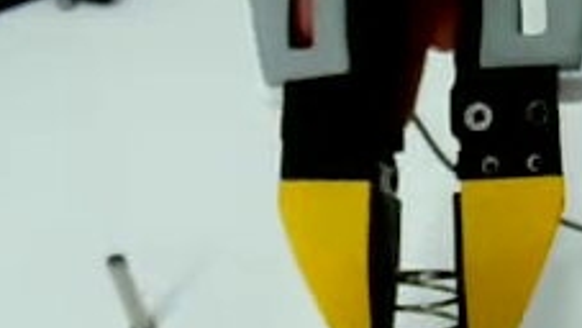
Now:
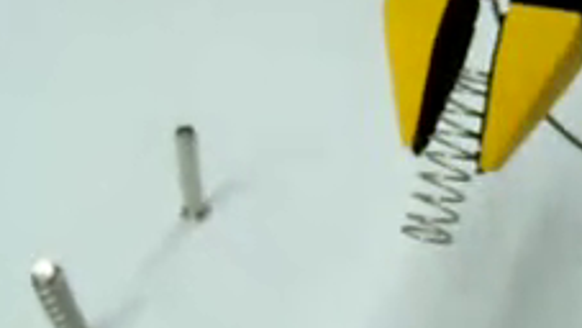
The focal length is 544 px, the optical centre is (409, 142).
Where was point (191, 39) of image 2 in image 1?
[111, 135]
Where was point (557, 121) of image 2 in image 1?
hidden
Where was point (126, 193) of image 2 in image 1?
[75, 316]
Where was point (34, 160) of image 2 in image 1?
out of view
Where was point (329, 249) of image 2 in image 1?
out of view
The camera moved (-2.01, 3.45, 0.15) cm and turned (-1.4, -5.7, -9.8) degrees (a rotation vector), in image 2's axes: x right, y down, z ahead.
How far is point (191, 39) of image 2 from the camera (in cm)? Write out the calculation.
In image 1: (111, 135)
Lens distortion: too large to triangulate
Depth ≈ 46.1 cm
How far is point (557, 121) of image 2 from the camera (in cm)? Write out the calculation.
In image 1: hidden, so can't triangulate
Depth ≈ 43.8 cm
